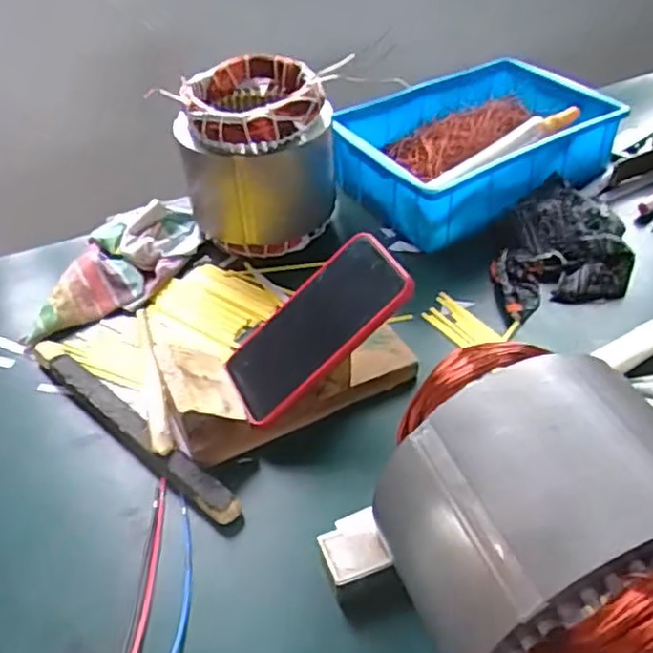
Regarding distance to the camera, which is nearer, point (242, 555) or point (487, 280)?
point (242, 555)

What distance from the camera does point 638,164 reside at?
83.9 centimetres

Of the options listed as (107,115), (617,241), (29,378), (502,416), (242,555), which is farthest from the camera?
(107,115)

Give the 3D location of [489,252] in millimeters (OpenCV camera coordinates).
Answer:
(169, -77, 720)

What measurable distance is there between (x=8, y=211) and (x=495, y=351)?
0.97m

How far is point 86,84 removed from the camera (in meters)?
0.99

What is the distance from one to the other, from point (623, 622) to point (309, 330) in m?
0.35

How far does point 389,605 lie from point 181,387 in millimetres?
213

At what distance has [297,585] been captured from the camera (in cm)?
47.5

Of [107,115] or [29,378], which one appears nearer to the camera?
[29,378]

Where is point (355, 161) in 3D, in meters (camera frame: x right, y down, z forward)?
(0.032, -0.179, 0.753)

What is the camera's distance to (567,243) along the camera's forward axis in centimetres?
69.7

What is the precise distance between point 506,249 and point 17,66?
2.479ft

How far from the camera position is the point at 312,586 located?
1.546ft

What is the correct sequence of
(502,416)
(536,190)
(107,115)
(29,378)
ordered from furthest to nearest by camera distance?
(107,115)
(536,190)
(29,378)
(502,416)

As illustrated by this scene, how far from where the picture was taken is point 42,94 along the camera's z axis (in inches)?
40.16

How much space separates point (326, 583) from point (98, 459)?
21.4 centimetres

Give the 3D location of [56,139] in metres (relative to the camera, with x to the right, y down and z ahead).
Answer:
(-0.409, -0.283, 1.053)

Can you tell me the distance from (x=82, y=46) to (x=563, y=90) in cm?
64.5

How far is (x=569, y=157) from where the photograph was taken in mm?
781

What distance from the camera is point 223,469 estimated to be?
21.03 inches

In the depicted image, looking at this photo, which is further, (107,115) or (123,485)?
(107,115)

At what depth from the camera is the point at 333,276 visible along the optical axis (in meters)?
0.56
